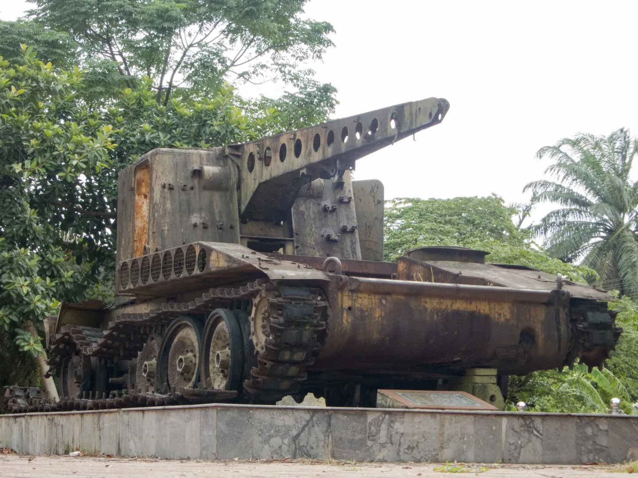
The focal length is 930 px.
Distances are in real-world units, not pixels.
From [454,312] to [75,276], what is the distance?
36.0 ft

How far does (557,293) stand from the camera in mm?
9375

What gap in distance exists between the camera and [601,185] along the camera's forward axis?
117 feet

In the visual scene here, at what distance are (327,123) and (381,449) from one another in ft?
12.1

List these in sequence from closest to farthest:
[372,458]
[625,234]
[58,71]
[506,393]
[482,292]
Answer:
[372,458], [482,292], [506,393], [58,71], [625,234]

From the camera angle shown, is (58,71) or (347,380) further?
(58,71)

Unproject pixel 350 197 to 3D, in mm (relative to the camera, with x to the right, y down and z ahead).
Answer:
(416, -544, 12188)

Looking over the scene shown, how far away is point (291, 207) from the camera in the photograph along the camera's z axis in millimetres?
11297

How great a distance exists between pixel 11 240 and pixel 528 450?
11.2 metres

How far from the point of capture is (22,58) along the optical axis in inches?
679

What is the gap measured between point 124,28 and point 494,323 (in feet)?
62.5

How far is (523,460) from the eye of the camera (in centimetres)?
742

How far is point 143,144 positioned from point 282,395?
10.5 metres

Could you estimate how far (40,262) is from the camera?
16328mm

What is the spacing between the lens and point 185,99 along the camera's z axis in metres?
26.6

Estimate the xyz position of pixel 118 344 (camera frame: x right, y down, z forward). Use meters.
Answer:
(-2.43, 1.27, 11.21)

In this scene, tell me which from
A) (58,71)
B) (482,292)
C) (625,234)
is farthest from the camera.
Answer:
(625,234)

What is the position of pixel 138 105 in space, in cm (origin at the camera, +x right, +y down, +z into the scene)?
(-375, -279, 1931)

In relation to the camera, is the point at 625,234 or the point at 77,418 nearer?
the point at 77,418

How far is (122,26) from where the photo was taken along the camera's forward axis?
83.4ft

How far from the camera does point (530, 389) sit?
16562mm

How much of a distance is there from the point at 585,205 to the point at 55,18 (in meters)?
21.3

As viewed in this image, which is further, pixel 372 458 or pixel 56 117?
pixel 56 117
